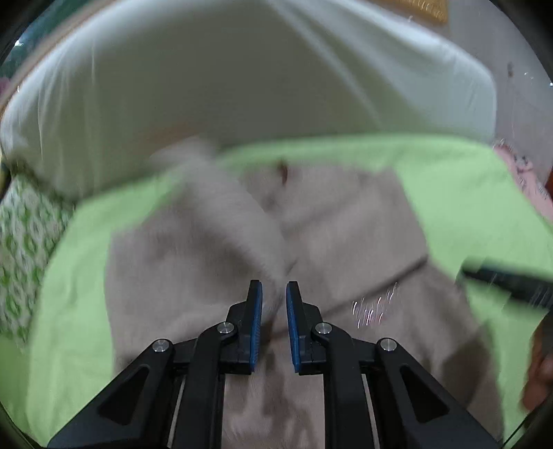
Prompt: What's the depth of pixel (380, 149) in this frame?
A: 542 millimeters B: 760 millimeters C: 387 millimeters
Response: C

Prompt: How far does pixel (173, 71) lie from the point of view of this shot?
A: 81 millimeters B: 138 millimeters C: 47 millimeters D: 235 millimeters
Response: D

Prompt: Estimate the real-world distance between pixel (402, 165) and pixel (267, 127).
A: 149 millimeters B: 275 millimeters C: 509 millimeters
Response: B

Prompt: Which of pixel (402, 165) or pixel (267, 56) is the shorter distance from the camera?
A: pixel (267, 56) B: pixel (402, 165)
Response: A

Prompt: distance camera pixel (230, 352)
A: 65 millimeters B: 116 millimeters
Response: A

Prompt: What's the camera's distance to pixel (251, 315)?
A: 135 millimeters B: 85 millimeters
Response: B

